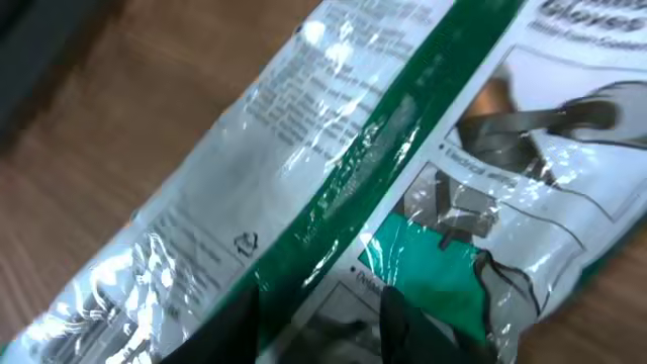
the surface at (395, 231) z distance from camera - 4 in
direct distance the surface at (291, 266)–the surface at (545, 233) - 3 in
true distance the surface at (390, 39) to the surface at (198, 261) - 4 in
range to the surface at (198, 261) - 5 in
